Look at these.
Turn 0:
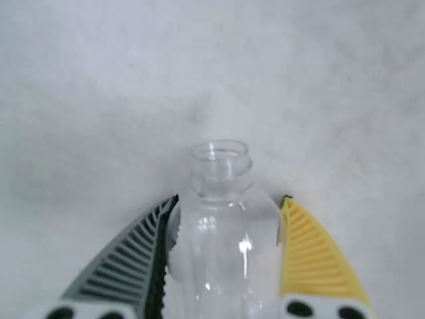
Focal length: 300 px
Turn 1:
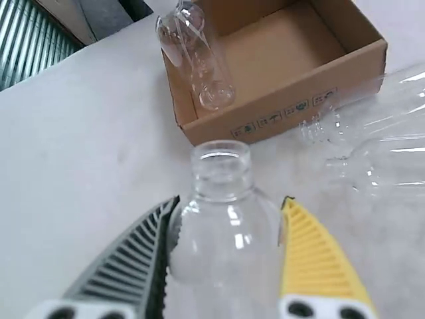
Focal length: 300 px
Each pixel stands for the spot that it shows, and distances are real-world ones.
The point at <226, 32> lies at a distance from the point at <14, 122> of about 12 in.
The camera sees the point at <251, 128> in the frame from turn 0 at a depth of 4 in.
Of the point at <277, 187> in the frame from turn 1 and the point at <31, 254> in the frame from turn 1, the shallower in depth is the point at <277, 187> in the frame from turn 1.
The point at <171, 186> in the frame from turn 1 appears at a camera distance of 10 in.
